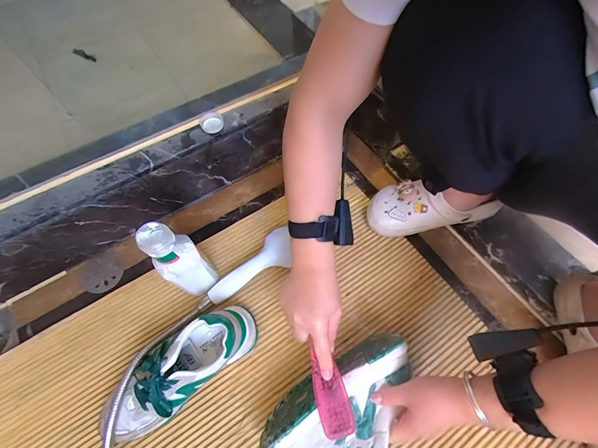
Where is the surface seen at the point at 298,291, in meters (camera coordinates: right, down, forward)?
(0.000, 0.090, 0.376)

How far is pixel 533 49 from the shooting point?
0.180 meters

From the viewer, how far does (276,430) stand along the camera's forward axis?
0.365m

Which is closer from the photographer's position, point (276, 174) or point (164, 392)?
point (164, 392)

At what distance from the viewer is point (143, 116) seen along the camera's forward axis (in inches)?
28.45

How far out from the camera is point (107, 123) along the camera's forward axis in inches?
27.52

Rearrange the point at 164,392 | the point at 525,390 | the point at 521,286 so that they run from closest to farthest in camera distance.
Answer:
1. the point at 525,390
2. the point at 164,392
3. the point at 521,286

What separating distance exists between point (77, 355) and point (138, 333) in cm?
9.6

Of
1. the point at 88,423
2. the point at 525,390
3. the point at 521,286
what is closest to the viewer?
the point at 525,390

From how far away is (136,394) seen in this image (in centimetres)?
38.8

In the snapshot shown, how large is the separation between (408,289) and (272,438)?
32.1cm

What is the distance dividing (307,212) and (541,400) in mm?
298

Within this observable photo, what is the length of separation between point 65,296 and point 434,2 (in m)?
0.673

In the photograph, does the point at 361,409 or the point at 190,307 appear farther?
the point at 190,307

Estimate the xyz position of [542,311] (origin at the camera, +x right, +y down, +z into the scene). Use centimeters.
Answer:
(42.6, 15.4, 49.4)

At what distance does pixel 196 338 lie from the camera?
1.449 ft

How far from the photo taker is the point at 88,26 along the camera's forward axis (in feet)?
2.077

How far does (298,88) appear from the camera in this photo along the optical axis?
1.082 ft

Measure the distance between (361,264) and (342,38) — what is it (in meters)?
0.382

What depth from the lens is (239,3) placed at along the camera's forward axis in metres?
1.026

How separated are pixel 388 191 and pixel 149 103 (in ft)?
2.021

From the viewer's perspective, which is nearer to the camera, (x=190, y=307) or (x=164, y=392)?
(x=164, y=392)

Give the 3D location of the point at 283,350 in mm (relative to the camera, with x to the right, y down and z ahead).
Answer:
(-26, 212, 471)
